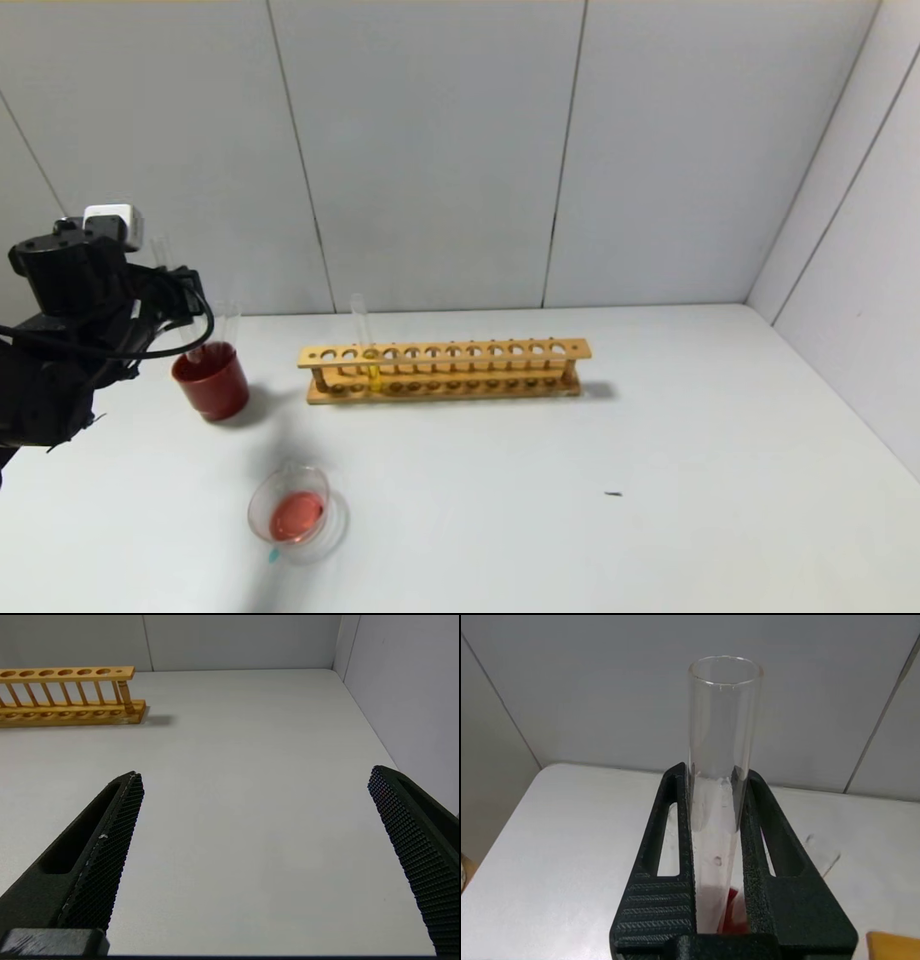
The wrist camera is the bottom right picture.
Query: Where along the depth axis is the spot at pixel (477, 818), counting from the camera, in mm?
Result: Maybe 679 mm.
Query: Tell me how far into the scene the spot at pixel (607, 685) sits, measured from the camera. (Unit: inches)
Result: That's 13.3 in.
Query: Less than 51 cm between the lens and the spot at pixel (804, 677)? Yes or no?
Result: Yes
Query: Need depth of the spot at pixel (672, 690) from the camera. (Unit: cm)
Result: 32.8 cm from the camera.
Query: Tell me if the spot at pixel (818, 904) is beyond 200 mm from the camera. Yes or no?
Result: No
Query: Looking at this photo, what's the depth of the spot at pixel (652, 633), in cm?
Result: Depth: 28.4 cm.
